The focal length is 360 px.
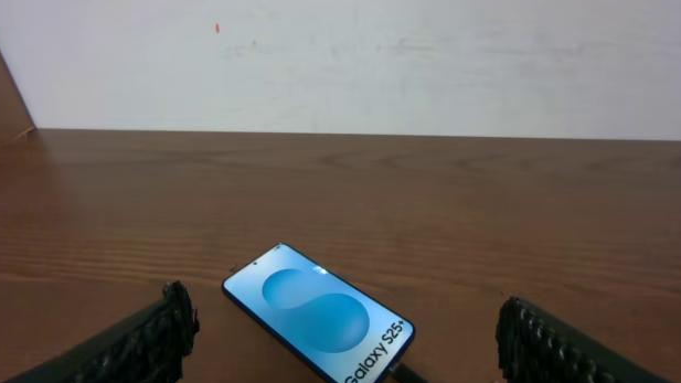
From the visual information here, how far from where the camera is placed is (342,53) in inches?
21.65

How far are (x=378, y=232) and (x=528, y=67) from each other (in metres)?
0.383

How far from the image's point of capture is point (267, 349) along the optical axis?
0.268 m

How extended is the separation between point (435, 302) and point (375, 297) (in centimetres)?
5.1

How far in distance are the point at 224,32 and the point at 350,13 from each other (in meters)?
0.191

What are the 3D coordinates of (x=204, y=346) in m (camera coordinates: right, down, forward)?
(-0.102, 0.116, 0.271)

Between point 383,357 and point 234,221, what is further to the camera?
point 234,221

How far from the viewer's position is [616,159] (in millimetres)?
544

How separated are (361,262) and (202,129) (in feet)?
1.360

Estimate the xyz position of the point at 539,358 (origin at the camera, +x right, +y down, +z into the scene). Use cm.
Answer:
(4.3, 3.6, 7.7)

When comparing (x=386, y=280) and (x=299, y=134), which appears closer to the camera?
(x=386, y=280)

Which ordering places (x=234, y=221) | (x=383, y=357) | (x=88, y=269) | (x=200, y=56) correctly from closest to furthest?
1. (x=383, y=357)
2. (x=88, y=269)
3. (x=234, y=221)
4. (x=200, y=56)

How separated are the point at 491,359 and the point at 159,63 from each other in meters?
0.597

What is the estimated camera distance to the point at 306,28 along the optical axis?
1.748 feet

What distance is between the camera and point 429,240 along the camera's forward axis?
377 mm

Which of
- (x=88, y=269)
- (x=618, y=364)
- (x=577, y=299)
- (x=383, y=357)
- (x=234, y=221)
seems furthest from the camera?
(x=234, y=221)

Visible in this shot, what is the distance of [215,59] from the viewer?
55.9 centimetres

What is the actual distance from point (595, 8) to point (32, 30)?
83.7 cm

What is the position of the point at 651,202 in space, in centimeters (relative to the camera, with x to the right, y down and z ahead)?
(39.3, 1.4, 44.1)

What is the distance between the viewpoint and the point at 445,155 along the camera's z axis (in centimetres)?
55.1

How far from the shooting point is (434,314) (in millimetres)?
296

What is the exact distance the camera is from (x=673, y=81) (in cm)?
55.5

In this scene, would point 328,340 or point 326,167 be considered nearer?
point 328,340
